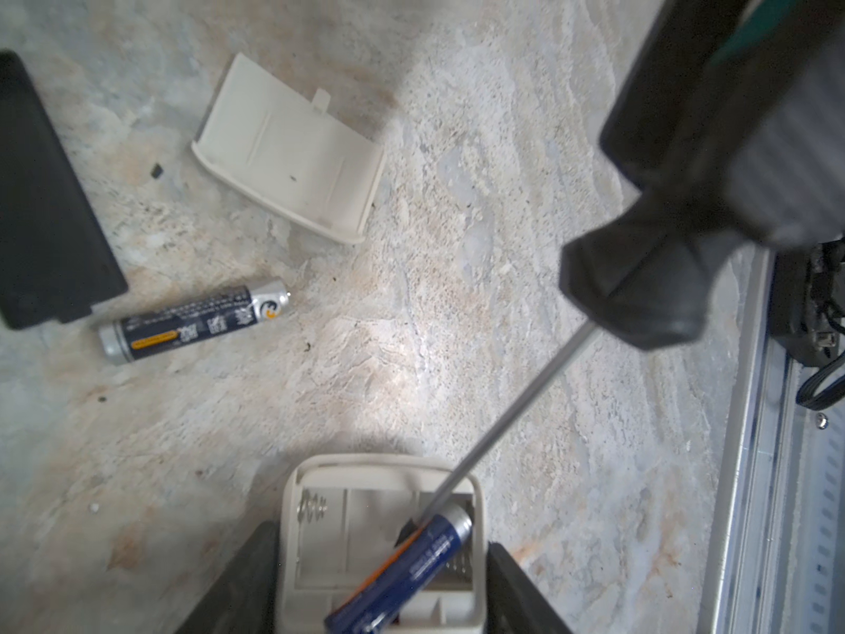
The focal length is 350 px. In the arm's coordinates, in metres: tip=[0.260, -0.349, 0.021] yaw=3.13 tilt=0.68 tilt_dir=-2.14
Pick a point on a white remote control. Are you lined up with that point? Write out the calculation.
White remote control: at (289, 548)
Where the gripper would land if it went straight down: (367, 542)
Gap right in the image ≈ -0.021 m
Gap up in the image ≈ 0.004 m
Image right, in the arm's axes = (cos(yaw), sin(yaw)) = (cos(3.13), sin(3.13)) = (-1.000, 0.012)
Image up, in the arm's axes = (-sin(yaw), cos(yaw)) = (-0.012, -1.000)
Move = gap right × image right + gap up × image up = -0.021 × (-1.000, 0.012) + 0.004 × (-0.012, -1.000) = (0.021, -0.004) m
Target = tip + move = (0.260, -0.349) + (0.021, -0.004) = (0.281, -0.353) m
Length of the move = √(0.021² + (-0.004)²) = 0.021 m
Lined up (within 0.02 m)? 0.021 ≥ 0.02, so no
